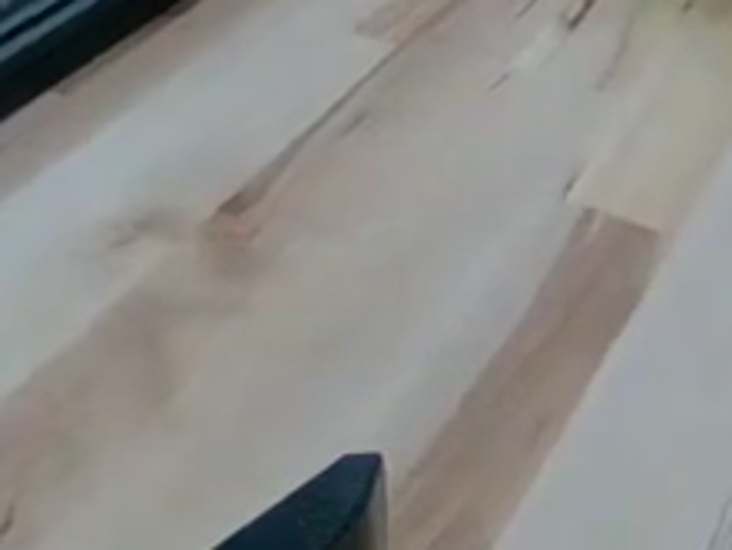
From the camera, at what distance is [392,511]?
25.4 cm

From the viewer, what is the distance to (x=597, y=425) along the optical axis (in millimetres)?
268

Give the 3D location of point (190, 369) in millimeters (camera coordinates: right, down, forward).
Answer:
(-46, 25, 292)

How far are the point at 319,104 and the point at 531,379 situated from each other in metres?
0.15

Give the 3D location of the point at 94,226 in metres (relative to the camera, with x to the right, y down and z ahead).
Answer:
(-0.082, -0.015, 0.340)

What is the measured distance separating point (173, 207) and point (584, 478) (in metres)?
0.16

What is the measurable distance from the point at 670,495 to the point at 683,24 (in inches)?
8.96

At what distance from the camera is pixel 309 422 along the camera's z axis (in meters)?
0.28

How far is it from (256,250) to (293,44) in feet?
0.39

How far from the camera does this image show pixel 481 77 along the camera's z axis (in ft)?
1.28

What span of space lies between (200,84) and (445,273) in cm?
13.5

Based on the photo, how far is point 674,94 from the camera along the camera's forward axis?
0.38 m

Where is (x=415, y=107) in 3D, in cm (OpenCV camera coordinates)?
(1.9, -5.9, 38.0)

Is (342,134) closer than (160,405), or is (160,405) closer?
(160,405)

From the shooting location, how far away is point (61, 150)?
1.219 feet

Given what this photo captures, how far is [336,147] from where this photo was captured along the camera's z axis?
0.36 meters

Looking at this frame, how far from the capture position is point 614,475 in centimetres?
25.6

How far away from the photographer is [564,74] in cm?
39.1

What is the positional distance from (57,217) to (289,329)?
9.2cm
